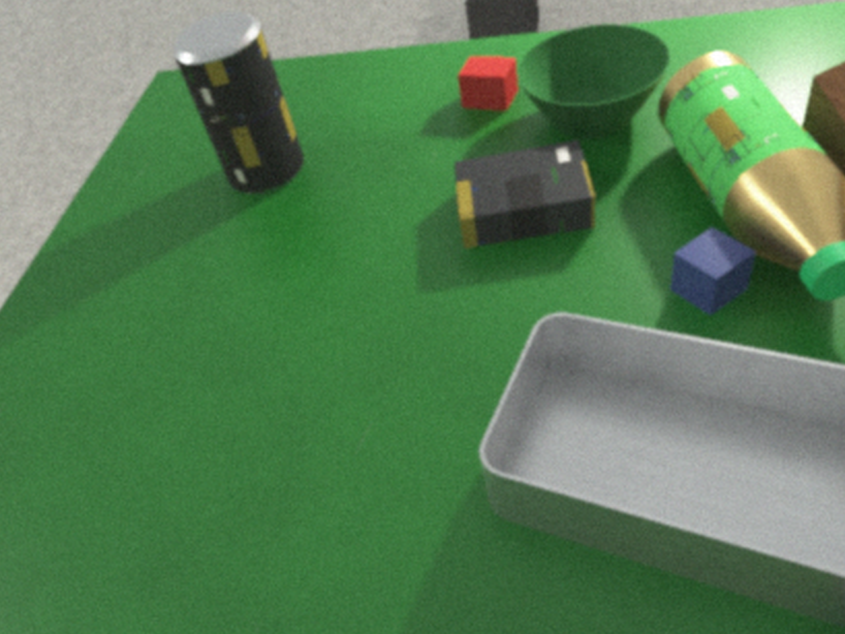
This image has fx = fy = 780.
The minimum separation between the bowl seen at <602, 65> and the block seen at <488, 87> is 1.9 centimeters.
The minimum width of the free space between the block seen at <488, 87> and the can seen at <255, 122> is 13.6 centimeters.
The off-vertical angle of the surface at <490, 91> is 0°.
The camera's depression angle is 46°.
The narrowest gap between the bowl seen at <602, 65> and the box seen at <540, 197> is 1.9 centimeters.
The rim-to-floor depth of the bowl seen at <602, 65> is 4.0 centimeters.
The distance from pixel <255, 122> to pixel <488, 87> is 18.8 centimeters.
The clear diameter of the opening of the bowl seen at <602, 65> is 10.4 centimeters.
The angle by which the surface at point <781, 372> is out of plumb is 0°.
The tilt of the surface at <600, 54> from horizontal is 61°.
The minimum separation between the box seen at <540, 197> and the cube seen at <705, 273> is 7.3 centimeters.
